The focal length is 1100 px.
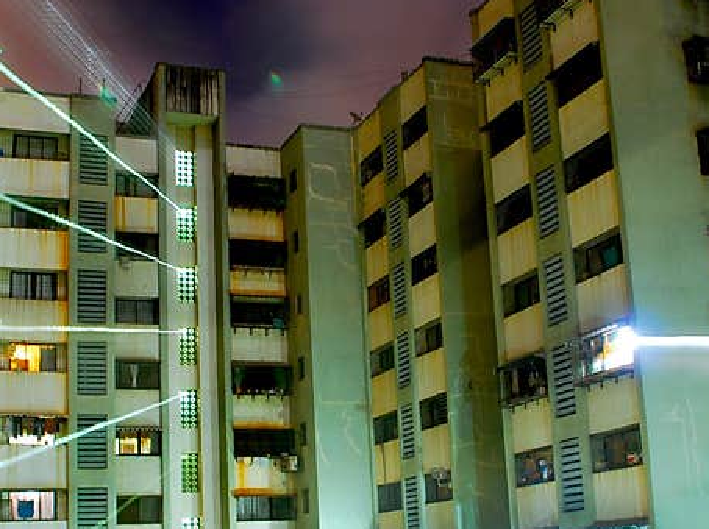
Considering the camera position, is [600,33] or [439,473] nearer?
[600,33]

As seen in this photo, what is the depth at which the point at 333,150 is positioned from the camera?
117 ft

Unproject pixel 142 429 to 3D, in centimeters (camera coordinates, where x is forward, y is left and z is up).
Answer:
(3206, 629, -491)

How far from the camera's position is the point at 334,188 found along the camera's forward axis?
116ft

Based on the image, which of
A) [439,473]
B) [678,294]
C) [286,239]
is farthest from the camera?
[286,239]

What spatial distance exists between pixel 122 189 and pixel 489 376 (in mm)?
12652

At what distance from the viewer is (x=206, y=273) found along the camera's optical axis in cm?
3417

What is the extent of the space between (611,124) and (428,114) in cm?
829

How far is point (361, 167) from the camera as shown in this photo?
35.3 meters

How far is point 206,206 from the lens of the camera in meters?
34.8

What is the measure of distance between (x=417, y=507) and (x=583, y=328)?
852 cm

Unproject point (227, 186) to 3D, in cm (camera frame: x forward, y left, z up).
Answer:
(3483, 404, 246)

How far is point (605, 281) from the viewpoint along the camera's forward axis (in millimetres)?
23887

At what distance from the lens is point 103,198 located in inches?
1286

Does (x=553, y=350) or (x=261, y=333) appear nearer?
(x=553, y=350)

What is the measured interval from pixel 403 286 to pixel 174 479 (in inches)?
349

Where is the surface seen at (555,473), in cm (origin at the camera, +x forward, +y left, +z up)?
(2513, -457, -479)

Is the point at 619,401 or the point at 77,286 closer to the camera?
the point at 619,401

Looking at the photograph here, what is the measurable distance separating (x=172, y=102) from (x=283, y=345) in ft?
27.7

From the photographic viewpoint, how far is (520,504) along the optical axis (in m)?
26.5

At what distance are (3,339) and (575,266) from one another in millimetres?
16489

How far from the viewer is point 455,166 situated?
31.2 meters

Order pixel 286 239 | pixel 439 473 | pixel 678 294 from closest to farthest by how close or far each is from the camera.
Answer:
pixel 678 294, pixel 439 473, pixel 286 239
